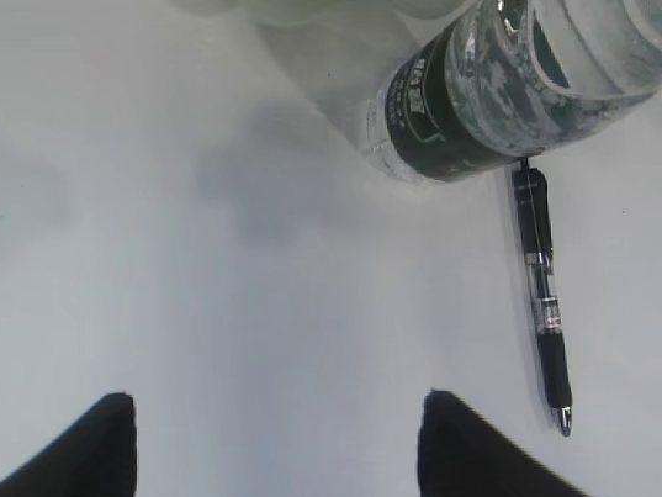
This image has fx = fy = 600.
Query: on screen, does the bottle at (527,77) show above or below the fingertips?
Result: above
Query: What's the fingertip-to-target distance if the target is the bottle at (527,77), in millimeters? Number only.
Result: 136
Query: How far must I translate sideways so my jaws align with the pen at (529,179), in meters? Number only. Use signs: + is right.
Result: 0.128
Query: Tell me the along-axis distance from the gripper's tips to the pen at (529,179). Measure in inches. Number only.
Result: 8.0
